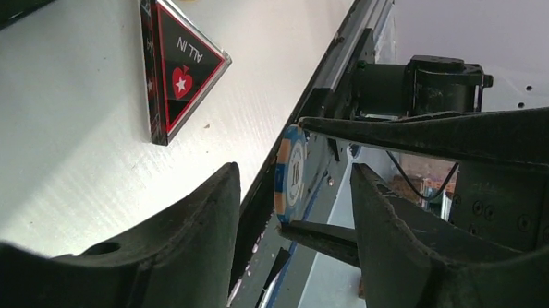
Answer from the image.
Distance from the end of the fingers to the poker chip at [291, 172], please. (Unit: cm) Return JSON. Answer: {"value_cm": 0.4}
